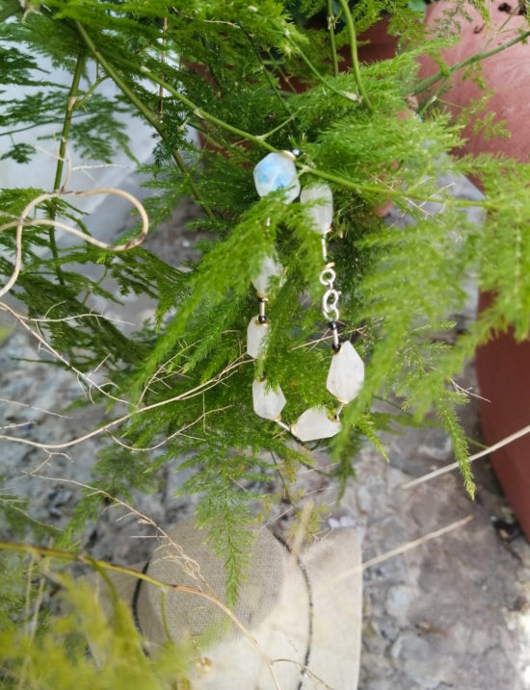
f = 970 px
<question>Give me the longest visible dimension of the white translucent bead near column 346, row 373.</question>
<answer>1.9 cm</answer>
<question>How far does the gemstone bracelet lie from the point of view of this shot?</question>
<answer>31.5 cm</answer>
<question>What is the Euclidean distance between the thin branch near column 144, row 112 and the white translucent bead near column 346, row 373?</question>
<answer>10.7 cm</answer>
<question>Tell me the distance between the green plant stem near column 62, row 159 and the gemstone bracelet near column 258, row 323.</question>
<answer>8.2 cm</answer>
